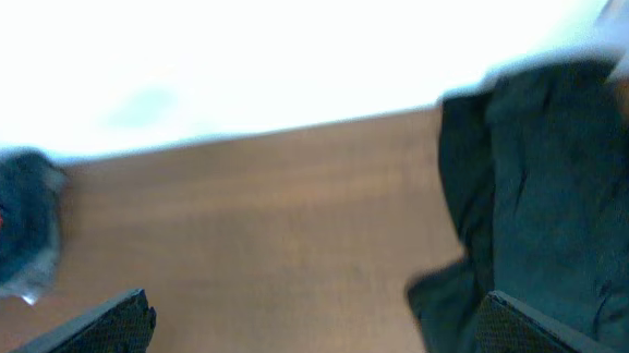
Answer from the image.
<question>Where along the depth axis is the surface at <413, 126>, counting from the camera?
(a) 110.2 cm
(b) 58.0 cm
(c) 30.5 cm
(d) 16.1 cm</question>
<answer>b</answer>
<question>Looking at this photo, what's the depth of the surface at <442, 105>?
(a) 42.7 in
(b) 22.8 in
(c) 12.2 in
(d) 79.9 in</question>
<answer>b</answer>
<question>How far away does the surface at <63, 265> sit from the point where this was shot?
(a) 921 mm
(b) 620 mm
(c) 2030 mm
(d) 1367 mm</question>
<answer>b</answer>
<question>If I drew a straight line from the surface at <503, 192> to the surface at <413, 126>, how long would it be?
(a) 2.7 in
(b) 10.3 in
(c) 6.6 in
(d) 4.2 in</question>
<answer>c</answer>
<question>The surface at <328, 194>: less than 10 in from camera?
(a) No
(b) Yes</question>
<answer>a</answer>
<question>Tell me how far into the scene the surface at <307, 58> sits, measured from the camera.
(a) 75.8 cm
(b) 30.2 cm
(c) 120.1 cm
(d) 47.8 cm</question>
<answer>d</answer>
